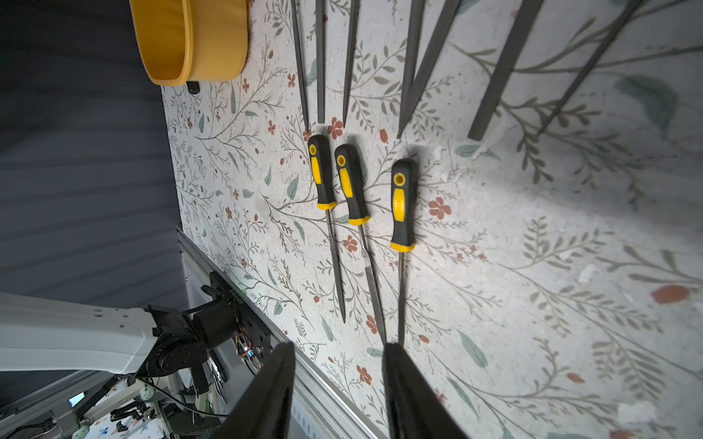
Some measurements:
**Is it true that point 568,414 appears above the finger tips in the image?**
no

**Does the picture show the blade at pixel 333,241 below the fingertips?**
no

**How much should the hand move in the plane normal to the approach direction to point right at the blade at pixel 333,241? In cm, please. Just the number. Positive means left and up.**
[+0.9, -3.8]

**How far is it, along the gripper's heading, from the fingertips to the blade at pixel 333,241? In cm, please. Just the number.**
13.7

